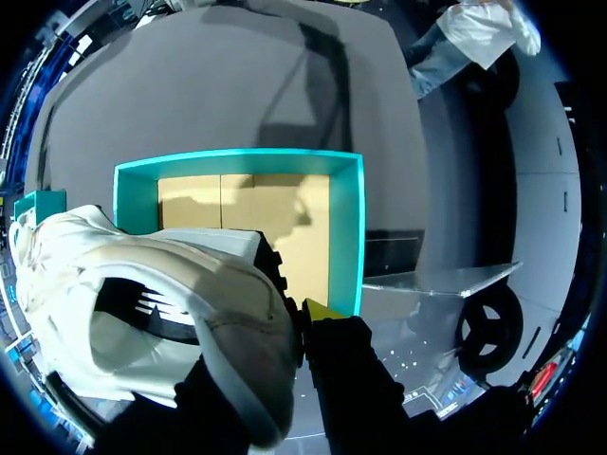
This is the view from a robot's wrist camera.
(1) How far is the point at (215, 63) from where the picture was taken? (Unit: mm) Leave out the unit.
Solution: 327
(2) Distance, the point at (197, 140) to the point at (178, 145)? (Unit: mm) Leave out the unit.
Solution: 45
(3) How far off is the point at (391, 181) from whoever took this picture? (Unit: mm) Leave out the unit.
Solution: 413
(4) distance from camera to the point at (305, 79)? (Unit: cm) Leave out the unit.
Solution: 36.4
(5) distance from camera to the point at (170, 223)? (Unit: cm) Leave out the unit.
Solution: 34.9
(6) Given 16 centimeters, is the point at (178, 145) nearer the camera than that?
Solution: No.
